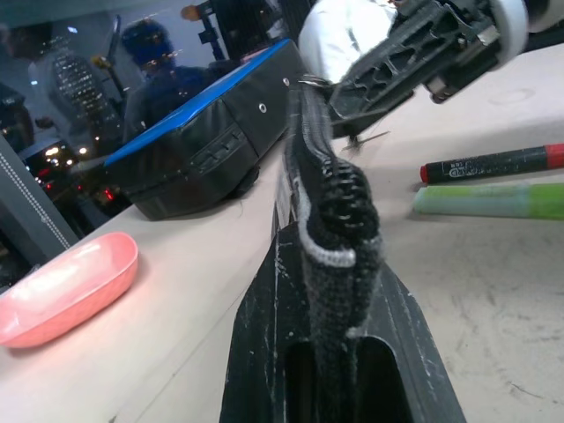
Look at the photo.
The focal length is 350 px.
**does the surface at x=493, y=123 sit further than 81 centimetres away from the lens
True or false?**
False.

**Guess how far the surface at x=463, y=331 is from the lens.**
17.9 centimetres.

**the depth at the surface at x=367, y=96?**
14.8 centimetres.

